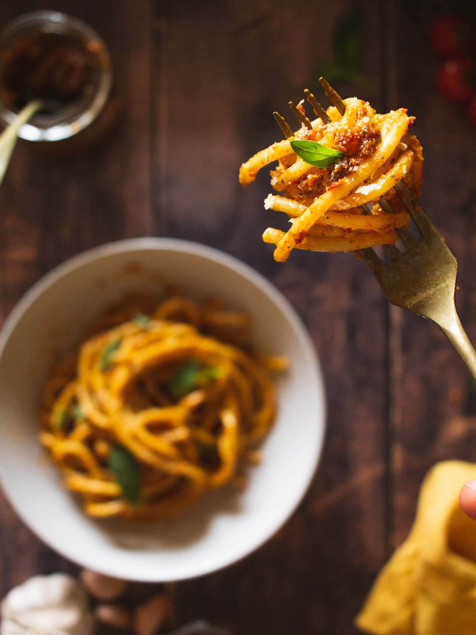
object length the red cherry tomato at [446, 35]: 0.02 metres.
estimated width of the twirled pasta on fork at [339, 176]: 0.06 metres.
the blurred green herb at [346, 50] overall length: 0.04 metres.
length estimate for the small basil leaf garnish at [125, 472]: 0.03 metres.
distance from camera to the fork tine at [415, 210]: 0.37 metres.
